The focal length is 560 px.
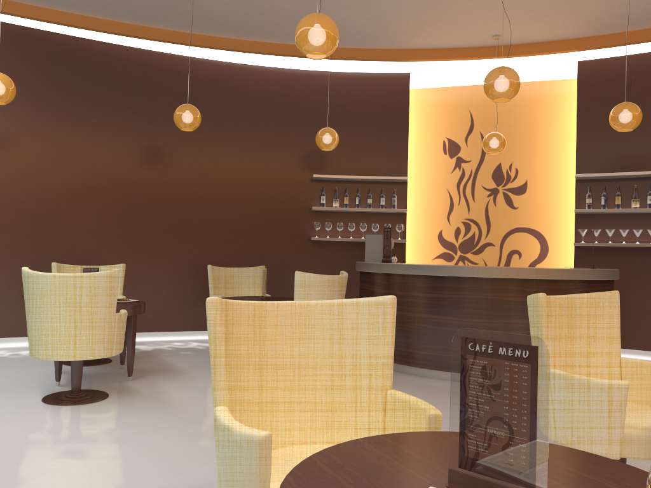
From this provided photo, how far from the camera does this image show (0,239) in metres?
6.58

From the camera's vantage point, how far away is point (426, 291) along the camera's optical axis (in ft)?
18.0

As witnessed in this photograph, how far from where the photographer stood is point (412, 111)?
8.78 metres

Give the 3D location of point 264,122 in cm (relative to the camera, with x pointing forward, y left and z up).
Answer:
(790, 86, 170)

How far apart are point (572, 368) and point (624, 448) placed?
607mm

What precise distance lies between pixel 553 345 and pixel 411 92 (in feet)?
21.6

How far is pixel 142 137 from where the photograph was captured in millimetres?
7342

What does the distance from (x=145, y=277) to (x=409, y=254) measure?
3908 mm

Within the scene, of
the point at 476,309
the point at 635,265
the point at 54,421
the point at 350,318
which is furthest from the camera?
the point at 635,265

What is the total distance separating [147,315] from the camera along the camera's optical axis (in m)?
7.35

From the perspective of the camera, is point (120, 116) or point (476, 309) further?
point (120, 116)

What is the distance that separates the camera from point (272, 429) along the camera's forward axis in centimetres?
203

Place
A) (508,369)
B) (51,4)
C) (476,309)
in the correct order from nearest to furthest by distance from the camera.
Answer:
(508,369)
(476,309)
(51,4)

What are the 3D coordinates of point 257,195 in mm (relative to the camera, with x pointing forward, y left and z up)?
(7864, 944, 678)

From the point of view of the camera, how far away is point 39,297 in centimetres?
407

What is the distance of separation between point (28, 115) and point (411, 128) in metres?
5.30

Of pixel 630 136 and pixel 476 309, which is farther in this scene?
pixel 630 136

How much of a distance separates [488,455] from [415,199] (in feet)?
25.4

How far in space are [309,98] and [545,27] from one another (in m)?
3.18

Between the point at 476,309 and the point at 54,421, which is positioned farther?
the point at 476,309

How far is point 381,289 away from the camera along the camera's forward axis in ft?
19.5

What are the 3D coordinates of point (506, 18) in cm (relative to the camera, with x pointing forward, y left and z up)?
(660, -212, 265)

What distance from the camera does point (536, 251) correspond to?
8.18 m
